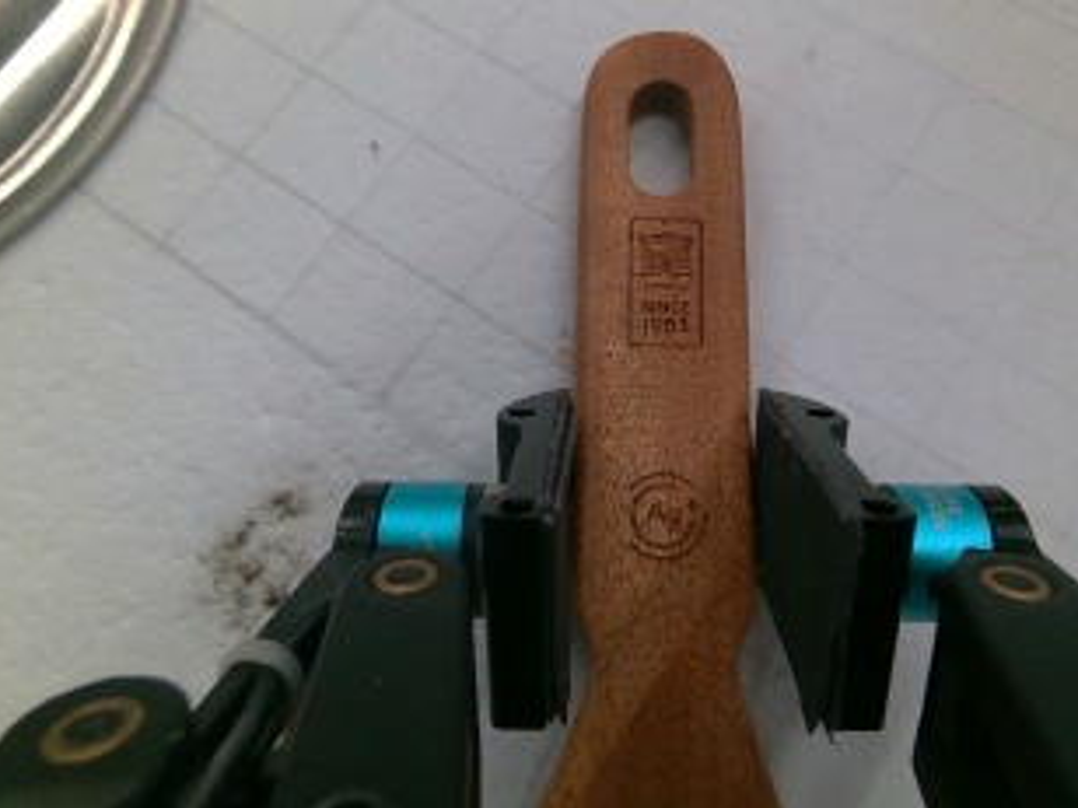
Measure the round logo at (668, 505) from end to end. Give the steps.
True size ≈ 1.0 cm
Edge pixels: (668, 473), (668, 557)
Size in pixels = 557 - 473 = 84 px
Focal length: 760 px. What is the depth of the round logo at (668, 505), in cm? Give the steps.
Depth = focal length × true size / size in pixels = 760 × 1.0 / 84 = 9.0 cm
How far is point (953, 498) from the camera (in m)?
0.078
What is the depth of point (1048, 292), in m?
0.119
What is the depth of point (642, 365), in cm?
9.3
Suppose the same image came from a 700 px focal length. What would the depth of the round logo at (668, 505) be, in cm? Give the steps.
Depth = focal length × true size / size in pixels = 700 × 1.0 / 84 = 8.3 cm
